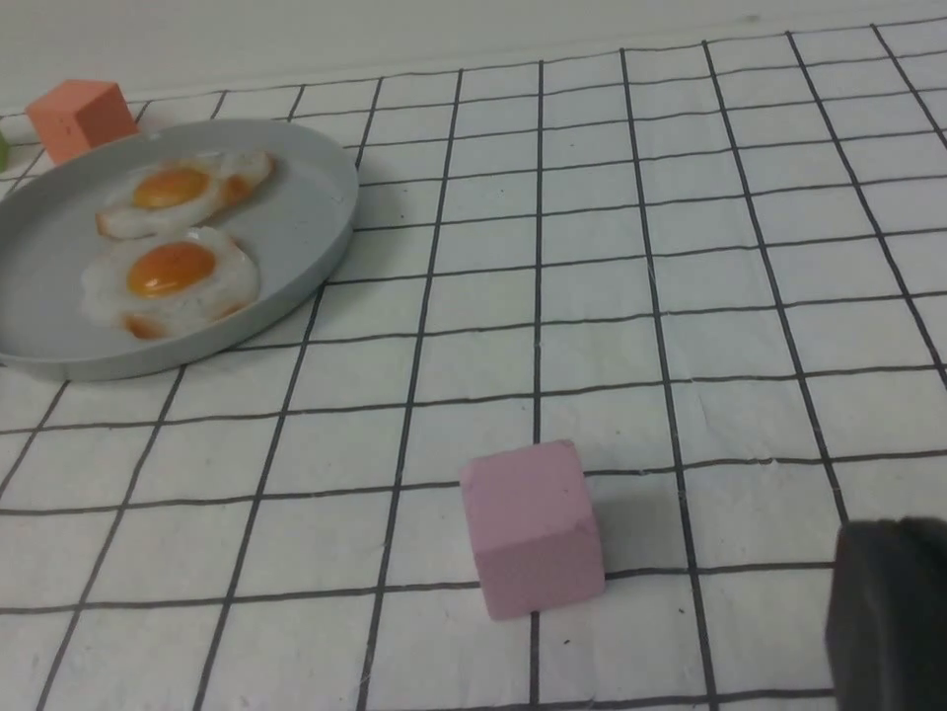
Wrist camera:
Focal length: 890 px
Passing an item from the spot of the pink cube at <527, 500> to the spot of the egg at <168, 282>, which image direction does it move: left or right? left
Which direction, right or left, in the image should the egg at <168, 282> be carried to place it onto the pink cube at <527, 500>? right
